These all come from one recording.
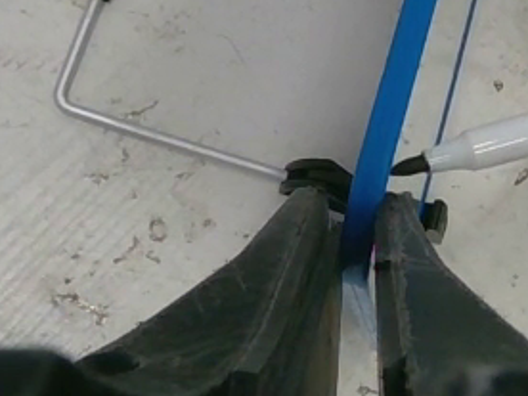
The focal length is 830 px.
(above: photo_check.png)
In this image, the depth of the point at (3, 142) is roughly 33.6 centimetres.
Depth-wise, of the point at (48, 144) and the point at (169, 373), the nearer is the point at (169, 373).
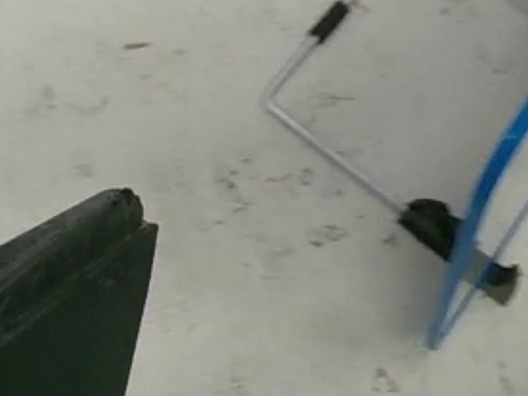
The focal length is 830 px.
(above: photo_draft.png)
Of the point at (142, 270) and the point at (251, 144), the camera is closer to the point at (142, 270).
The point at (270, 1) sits 46.0 centimetres from the camera.
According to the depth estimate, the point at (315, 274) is 42.8 centimetres from the camera.
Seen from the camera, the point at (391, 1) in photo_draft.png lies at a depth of 47.3 centimetres.
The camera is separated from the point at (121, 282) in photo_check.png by 33.6 centimetres.
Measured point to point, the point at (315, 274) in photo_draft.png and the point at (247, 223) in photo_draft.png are 4.3 centimetres apart.
